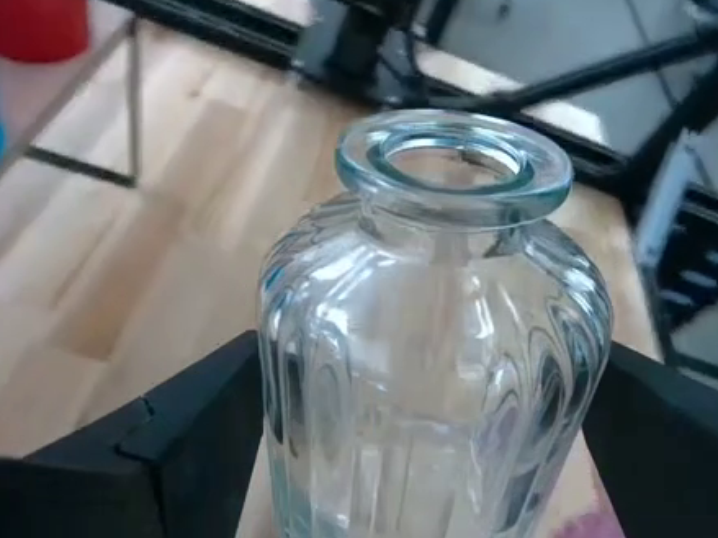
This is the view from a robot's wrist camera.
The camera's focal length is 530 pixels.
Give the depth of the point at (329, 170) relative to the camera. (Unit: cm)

51.2 centimetres

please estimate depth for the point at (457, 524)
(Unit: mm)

82 millimetres

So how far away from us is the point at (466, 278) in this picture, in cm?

7.2 centimetres

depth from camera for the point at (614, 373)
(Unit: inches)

3.5 inches

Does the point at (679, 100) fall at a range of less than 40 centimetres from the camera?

no

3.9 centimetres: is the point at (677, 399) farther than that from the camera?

yes

